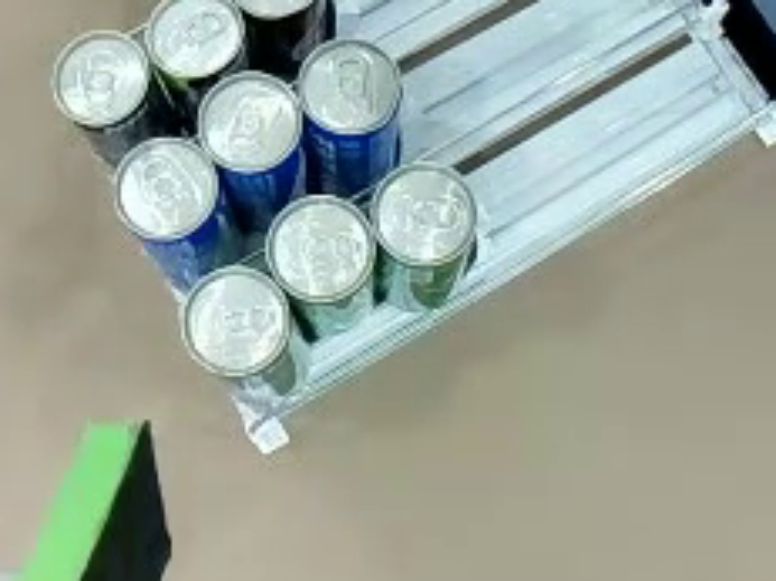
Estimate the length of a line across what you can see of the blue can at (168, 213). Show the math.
Physical size ≈ 4.7 cm
Edges: (136, 234), (218, 182)
Apparent size = √((218 − 136)² + (234 − 182)²) = 97 px
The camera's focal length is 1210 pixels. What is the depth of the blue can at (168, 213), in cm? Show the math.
Distance = focal length × physical size / apparent size = 1210 × 4.7 / 97 = 58.6 cm
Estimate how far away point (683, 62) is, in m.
0.757
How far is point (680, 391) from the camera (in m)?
0.697
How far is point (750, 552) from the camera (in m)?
0.669
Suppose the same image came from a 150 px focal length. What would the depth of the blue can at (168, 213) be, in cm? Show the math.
Distance = focal length × physical size / apparent size = 150 × 4.7 / 97 = 7.3 cm
